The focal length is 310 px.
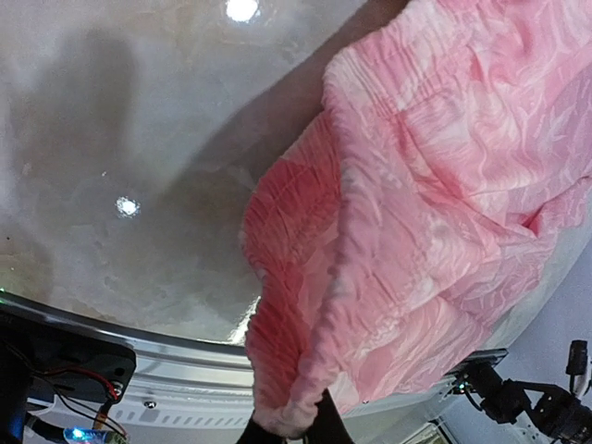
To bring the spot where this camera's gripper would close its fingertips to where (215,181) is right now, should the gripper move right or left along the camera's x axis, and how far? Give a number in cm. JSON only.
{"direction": "left", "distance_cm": 3.6}

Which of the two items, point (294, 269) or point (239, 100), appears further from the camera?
point (239, 100)

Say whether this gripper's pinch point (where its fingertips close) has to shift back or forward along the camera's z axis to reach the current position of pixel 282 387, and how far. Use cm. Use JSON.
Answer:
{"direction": "back", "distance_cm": 1.7}

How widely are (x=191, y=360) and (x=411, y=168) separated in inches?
7.43

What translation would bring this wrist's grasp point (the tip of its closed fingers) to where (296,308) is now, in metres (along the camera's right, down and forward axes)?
(0.001, -0.024, 0.003)

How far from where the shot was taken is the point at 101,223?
12.9 cm

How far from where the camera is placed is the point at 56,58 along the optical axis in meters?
0.088

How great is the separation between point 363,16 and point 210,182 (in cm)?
10.7

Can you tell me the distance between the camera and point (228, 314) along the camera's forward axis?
0.189 metres

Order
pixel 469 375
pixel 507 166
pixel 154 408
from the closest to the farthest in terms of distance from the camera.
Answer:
pixel 507 166
pixel 154 408
pixel 469 375

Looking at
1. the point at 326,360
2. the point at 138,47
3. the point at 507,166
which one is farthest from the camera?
the point at 507,166

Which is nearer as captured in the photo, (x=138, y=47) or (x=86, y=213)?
(x=138, y=47)

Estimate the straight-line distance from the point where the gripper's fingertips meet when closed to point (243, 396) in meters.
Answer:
0.194

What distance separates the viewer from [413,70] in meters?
0.126

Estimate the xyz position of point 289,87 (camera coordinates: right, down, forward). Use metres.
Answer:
(-0.002, -0.057, 0.132)

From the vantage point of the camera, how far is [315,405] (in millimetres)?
68

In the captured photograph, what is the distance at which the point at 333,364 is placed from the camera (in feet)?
0.253

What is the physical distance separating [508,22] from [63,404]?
409 millimetres

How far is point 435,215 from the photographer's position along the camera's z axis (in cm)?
16.3

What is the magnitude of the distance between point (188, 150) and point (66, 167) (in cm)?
5.6

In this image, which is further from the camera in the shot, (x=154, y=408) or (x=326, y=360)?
(x=154, y=408)

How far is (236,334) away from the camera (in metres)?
0.201

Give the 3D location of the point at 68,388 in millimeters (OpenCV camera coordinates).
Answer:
(-158, 120, 160)

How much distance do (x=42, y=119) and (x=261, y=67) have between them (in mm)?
96

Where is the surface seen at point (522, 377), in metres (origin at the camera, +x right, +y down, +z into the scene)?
(0.614, 0.431, 0.615)

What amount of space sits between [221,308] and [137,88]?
13.3 centimetres

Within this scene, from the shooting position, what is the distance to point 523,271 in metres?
0.289
